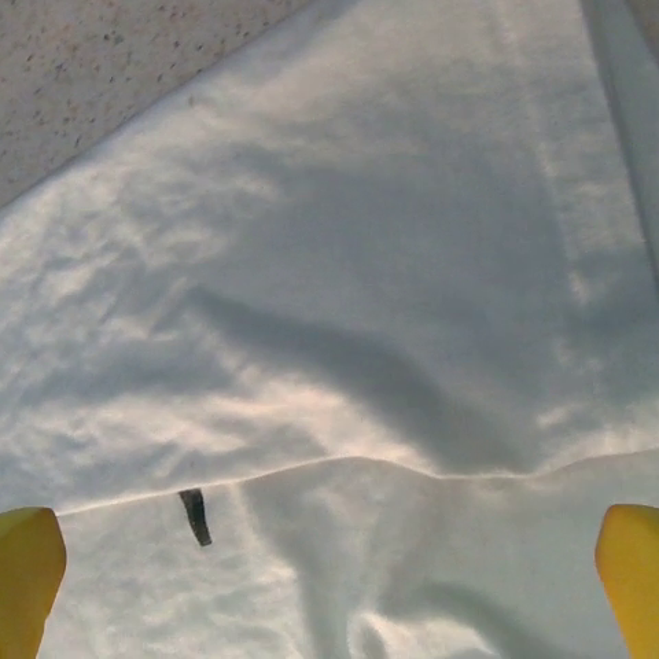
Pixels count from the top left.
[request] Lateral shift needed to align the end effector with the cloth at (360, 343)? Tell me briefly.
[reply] Approximately 12 millimetres to the right.
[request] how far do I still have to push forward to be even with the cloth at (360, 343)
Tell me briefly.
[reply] 98 millimetres in the pointing direction.
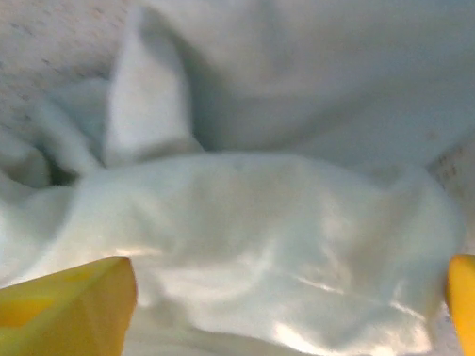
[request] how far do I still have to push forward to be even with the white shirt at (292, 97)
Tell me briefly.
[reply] 75 millimetres in the pointing direction.
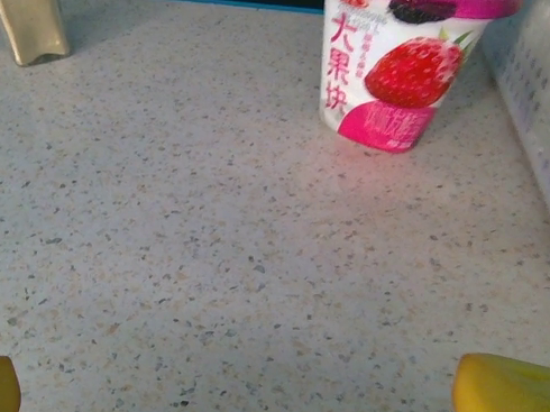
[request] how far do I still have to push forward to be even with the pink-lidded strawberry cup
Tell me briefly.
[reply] 151 millimetres in the pointing direction.
